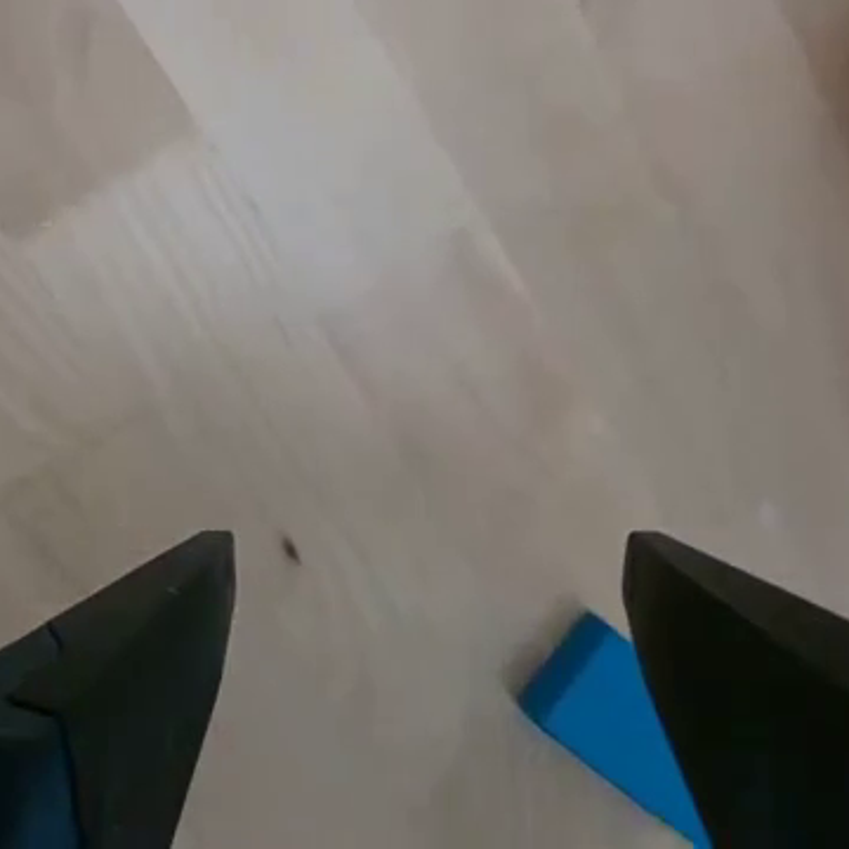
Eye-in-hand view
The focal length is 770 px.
Work out where to send the fingers, relative to themselves, to reach the blue block at pixel (586, 699).
1: left by 0.04 m / up by 0.07 m / forward by 0.05 m
2: right by 0.04 m / down by 0.07 m / forward by 0.05 m
3: right by 0.04 m / up by 0.07 m / forward by 0.05 m
4: left by 0.04 m / down by 0.07 m / forward by 0.05 m
2

